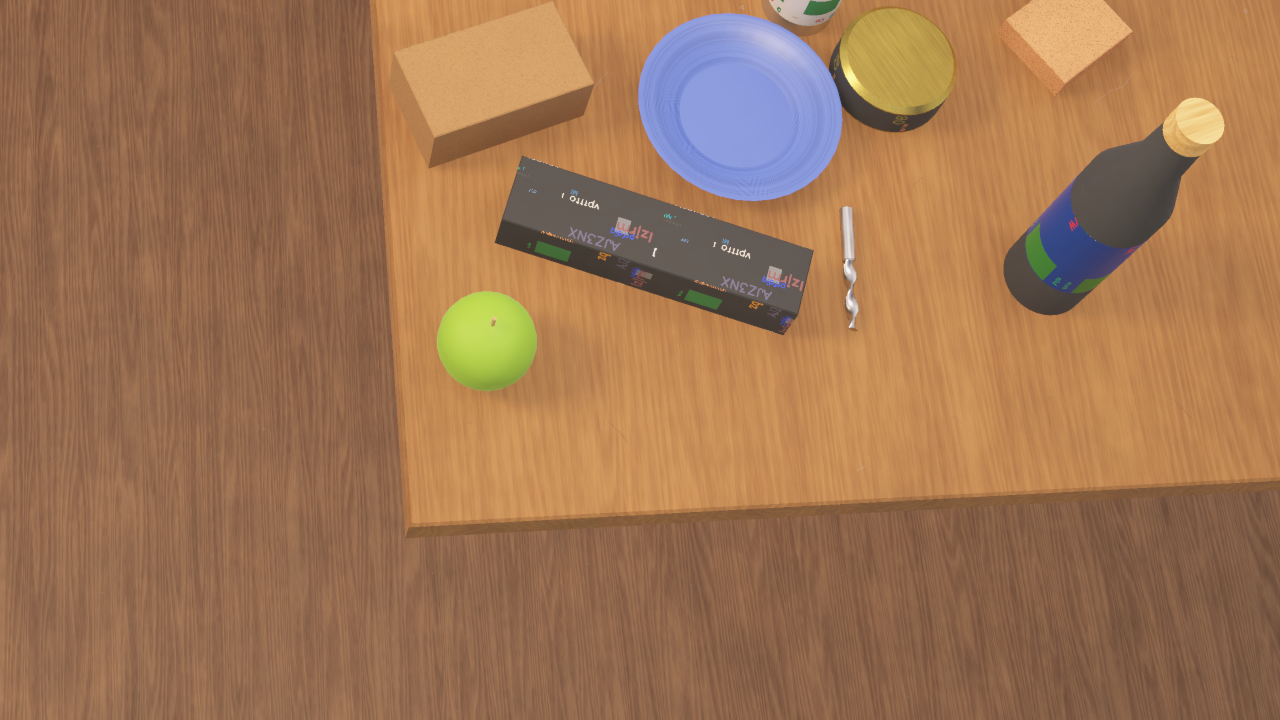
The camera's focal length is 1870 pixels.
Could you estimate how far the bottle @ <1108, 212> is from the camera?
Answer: Estimated at 1.2 meters.
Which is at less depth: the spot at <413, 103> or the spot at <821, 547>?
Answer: The spot at <413, 103> is closer to the camera.
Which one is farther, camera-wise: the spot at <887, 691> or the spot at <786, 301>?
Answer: The spot at <887, 691> is more distant.
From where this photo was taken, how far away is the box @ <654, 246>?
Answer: Around 1.2 meters.
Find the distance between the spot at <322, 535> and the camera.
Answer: Around 2.1 meters.
